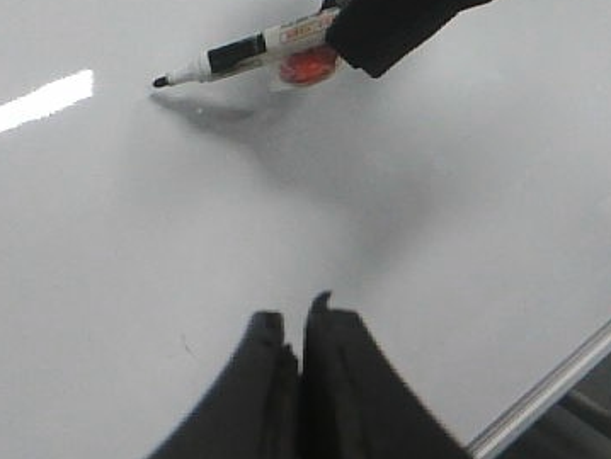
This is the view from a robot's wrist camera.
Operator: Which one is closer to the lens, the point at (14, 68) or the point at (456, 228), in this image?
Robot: point at (14, 68)
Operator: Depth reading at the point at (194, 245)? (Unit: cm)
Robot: 41.3
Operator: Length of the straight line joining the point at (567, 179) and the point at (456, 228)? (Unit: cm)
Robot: 10.0
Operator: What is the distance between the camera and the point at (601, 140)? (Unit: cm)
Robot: 56.2
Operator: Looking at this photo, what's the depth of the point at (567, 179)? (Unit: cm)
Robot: 54.6
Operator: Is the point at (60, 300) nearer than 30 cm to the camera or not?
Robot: no
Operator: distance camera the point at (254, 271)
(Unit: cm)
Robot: 43.0
